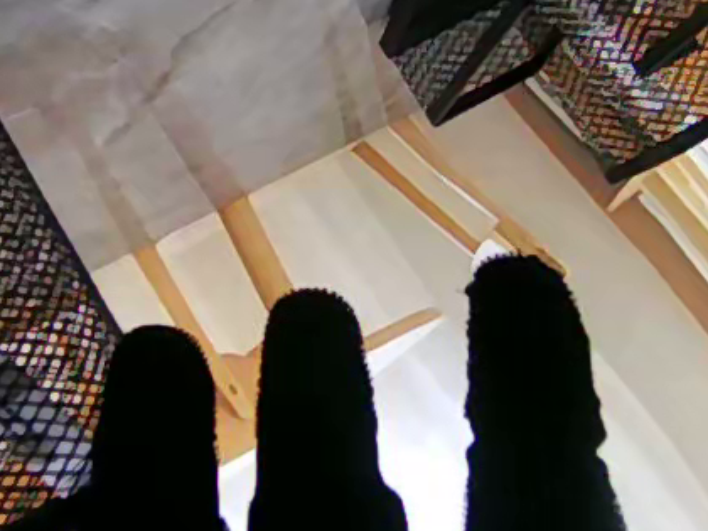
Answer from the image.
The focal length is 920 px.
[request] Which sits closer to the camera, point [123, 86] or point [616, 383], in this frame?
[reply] point [123, 86]
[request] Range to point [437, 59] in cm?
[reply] 32.6
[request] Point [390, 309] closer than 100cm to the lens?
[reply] Yep.
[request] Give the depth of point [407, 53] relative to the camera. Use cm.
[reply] 33.6
